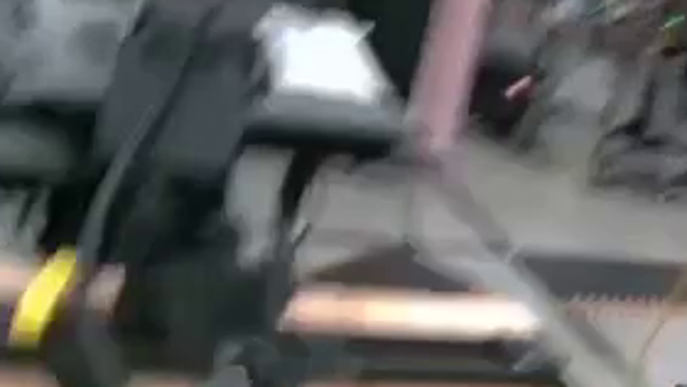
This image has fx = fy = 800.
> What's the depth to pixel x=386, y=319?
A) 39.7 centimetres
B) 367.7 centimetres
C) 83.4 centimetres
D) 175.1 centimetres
C
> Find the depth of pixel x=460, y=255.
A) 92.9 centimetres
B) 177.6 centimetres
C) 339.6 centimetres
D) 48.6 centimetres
C
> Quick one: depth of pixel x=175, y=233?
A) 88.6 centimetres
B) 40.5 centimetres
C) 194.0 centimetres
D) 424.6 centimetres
B
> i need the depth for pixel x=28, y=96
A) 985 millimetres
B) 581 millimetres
A
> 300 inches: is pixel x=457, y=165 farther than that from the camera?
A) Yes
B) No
B
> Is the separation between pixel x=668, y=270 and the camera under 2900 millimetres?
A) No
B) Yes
A
